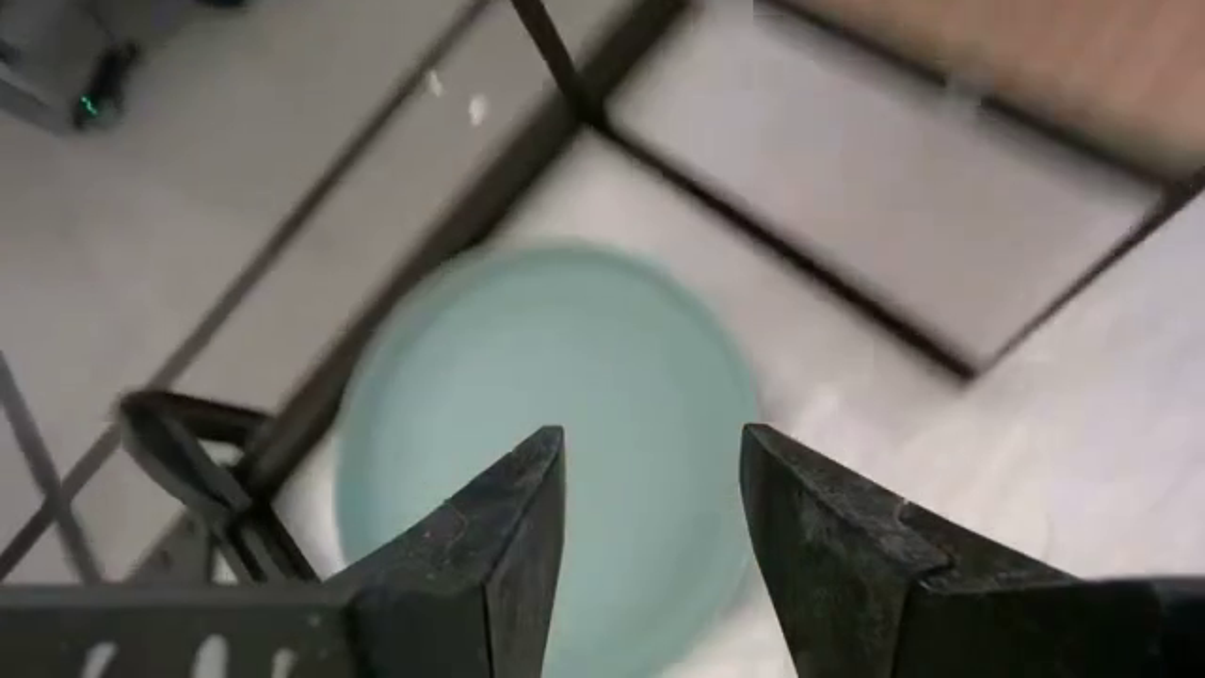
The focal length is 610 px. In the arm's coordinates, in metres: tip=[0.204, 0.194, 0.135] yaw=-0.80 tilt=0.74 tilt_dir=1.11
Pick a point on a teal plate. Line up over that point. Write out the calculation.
Teal plate: at (563, 407)
Where the gripper would land: (746, 514)
Error right in the image ≈ -0.084 m
Error up in the image ≈ 0.053 m
Image right, in the arm's axes = (cos(yaw), sin(yaw)) = (cos(-0.80), sin(-0.80)) = (0.697, -0.717)
Image up, in the arm's axes = (-sin(yaw), cos(yaw)) = (0.717, 0.697)
Move = error right · image right + error up · image up = -0.084 · (0.697, -0.717) + 0.053 · (0.717, 0.697) = (-0.021, 0.097) m
Goal = tip + move = (0.204, 0.194) + (-0.021, 0.097) = (0.183, 0.291) m
Length of the move = √((-0.021)² + 0.097²) = 0.099 m
Lined up before the move (within 0.02 m)? 0.099 ≥ 0.02, so no
